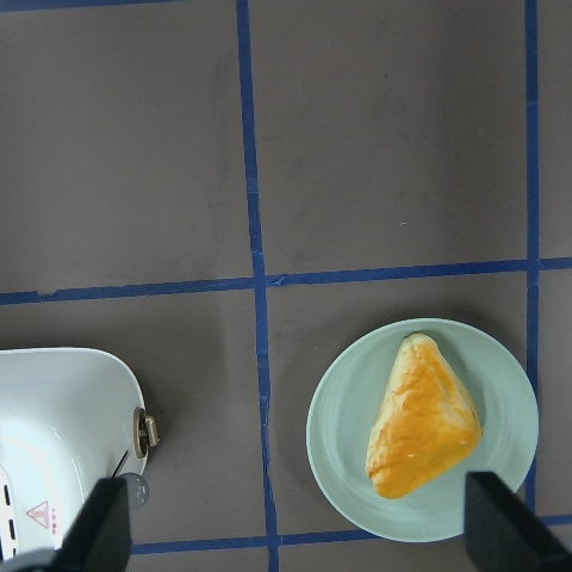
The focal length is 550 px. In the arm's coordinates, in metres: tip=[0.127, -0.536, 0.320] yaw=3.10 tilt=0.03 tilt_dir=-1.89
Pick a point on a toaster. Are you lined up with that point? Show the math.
Toaster: at (54, 417)
Spot straight below the gripper: (263, 327)
Offset right in the image ≈ -0.134 m
Offset up in the image ≈ -0.033 m
Image right, in the arm's axes = (cos(yaw), sin(yaw)) = (cos(3.10), sin(3.10)) = (-0.999, 0.042)
Image up, in the arm's axes = (-sin(yaw), cos(yaw)) = (-0.042, -0.999)
Move = offset right × image right + offset up × image up = -0.134 × (-0.999, 0.042) + (-0.033) × (-0.042, -0.999) = (0.135, 0.027) m
New position = tip + move = (0.127, -0.536) + (0.135, 0.027) = (0.262, -0.509) m
Length of the move = √(0.135² + 0.027²) = 0.138 m
Lined up (within 0.02 m)? 0.138 ≥ 0.02, so no
